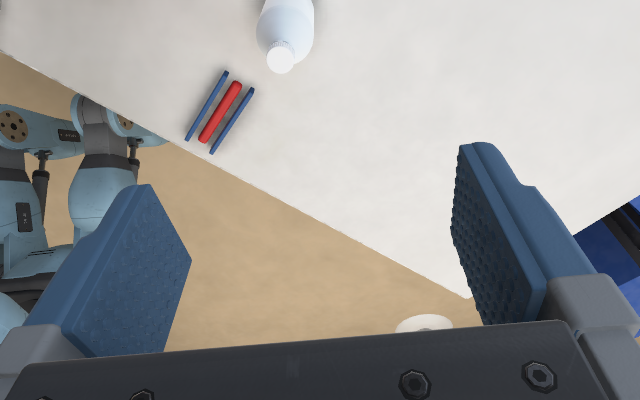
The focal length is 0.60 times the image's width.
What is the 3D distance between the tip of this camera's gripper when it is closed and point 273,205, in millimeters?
1848

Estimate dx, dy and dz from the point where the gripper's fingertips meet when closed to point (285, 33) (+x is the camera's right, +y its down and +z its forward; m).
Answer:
(-0.037, -0.198, 0.325)

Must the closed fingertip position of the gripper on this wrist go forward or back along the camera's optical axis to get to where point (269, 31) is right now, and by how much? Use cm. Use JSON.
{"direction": "forward", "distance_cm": 33.3}

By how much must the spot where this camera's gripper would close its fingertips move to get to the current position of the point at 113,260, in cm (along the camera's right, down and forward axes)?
(-5.0, 1.3, -3.0)

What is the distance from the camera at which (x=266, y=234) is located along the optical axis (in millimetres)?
2100

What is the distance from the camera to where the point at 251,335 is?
276.1 cm

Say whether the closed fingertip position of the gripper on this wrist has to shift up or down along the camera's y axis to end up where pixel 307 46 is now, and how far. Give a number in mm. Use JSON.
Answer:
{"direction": "up", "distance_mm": 196}

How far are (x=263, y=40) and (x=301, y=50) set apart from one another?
4.7 centimetres

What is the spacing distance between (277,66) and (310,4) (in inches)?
6.47

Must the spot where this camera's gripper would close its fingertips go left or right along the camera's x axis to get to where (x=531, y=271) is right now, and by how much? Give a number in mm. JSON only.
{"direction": "right", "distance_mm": 46}

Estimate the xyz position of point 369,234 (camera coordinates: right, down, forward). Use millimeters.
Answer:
(112, 78, 883)

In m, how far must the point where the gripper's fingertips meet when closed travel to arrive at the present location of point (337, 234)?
1.982

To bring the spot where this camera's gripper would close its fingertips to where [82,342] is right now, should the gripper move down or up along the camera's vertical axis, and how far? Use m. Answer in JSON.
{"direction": "down", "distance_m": 0.029}

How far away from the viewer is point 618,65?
0.632m

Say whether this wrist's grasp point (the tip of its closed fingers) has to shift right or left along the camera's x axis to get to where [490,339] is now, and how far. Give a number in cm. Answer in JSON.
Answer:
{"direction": "right", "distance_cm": 3.1}

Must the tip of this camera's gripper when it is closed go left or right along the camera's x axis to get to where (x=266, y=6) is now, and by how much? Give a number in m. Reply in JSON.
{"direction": "left", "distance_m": 0.065}

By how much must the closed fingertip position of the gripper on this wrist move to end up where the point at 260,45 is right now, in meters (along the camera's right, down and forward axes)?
(-0.071, -0.196, 0.358)

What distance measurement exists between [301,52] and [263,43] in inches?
1.86

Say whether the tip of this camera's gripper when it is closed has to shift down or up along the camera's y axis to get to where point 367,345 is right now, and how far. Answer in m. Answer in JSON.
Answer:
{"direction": "down", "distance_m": 0.021}

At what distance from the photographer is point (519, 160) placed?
75.3cm
